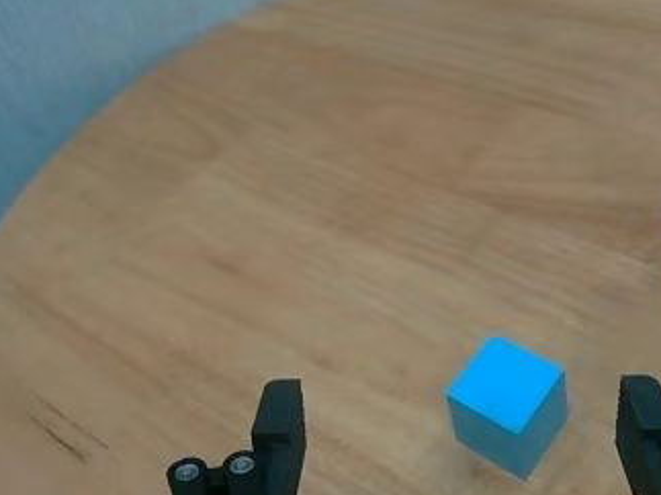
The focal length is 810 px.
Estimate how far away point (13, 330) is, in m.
0.373
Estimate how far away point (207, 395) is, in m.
0.326
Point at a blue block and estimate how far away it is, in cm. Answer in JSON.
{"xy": [508, 408], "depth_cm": 26.4}
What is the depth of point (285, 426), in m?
0.156
